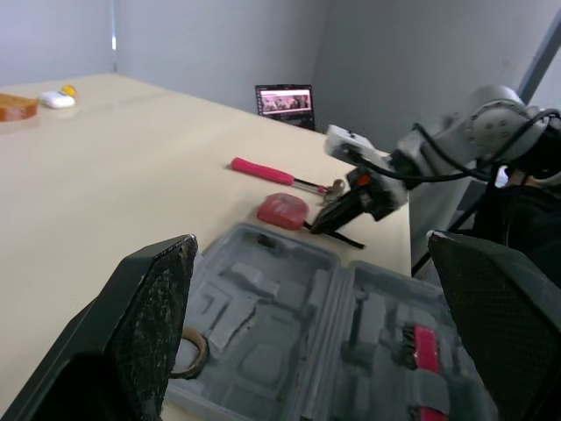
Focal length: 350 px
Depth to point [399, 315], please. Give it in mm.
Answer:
297 mm
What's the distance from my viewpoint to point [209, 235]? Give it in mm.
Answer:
360 mm
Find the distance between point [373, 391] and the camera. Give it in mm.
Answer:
229 mm
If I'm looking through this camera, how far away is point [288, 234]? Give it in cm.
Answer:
39.6 cm
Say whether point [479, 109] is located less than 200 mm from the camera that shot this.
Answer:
no
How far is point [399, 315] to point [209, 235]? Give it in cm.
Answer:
19.9 cm
